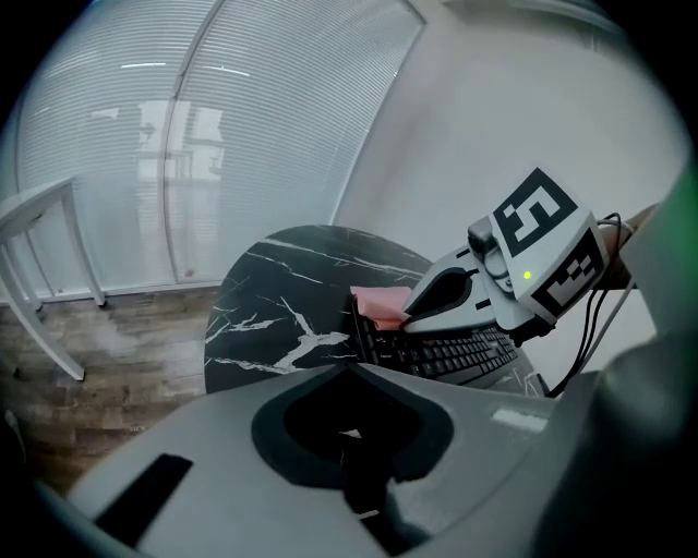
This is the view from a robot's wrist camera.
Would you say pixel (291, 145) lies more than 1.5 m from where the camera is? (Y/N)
N
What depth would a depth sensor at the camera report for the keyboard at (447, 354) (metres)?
0.194 m
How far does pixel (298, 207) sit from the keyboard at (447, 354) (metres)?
1.098 m
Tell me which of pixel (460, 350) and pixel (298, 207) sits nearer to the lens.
pixel (460, 350)
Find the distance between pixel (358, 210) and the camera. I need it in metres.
1.220 m
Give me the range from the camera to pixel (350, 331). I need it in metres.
0.196 m
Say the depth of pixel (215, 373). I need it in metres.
0.100 m
